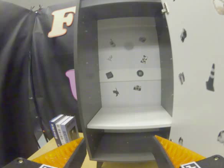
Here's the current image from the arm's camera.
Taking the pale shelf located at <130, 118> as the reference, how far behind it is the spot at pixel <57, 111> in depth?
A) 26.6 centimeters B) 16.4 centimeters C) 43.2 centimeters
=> C) 43.2 centimeters
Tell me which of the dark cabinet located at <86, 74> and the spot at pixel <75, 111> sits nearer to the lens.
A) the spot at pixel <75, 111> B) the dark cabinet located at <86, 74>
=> B) the dark cabinet located at <86, 74>
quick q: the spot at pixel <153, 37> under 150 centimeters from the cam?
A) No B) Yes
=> B) Yes
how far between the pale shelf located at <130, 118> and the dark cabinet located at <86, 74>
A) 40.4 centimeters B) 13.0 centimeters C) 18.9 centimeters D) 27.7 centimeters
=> D) 27.7 centimeters
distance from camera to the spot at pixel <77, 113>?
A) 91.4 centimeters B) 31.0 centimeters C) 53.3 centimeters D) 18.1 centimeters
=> A) 91.4 centimeters
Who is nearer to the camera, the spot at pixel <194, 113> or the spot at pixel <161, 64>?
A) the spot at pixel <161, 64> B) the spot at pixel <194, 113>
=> B) the spot at pixel <194, 113>
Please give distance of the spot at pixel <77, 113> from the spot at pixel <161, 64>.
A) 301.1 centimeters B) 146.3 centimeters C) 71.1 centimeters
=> C) 71.1 centimeters
